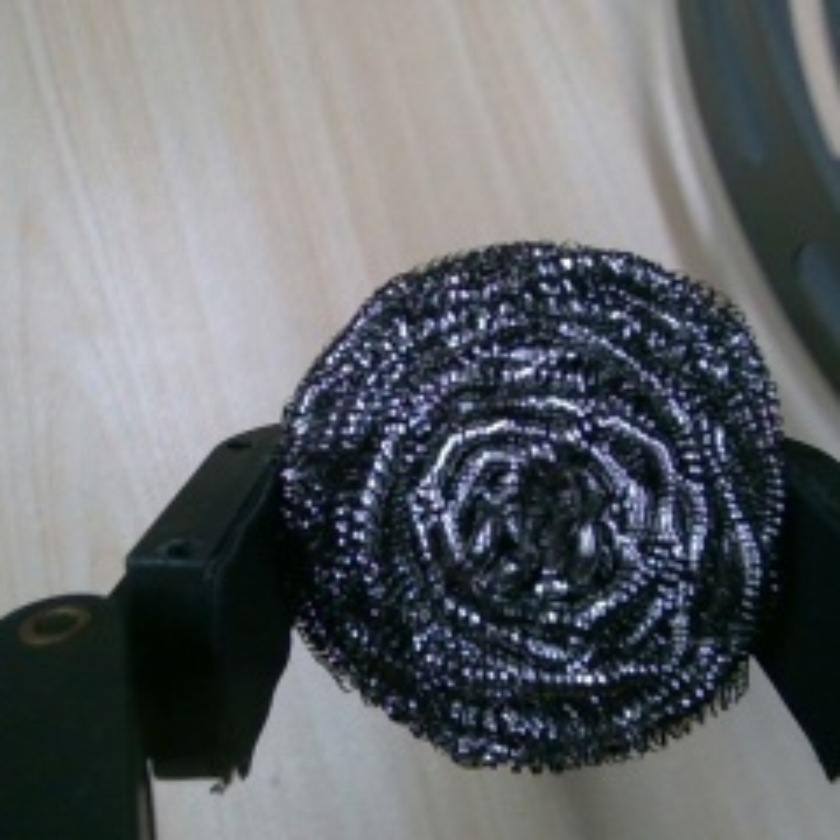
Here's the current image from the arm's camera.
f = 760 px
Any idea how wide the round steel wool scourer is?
1.8 inches
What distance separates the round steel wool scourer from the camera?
2.6 inches
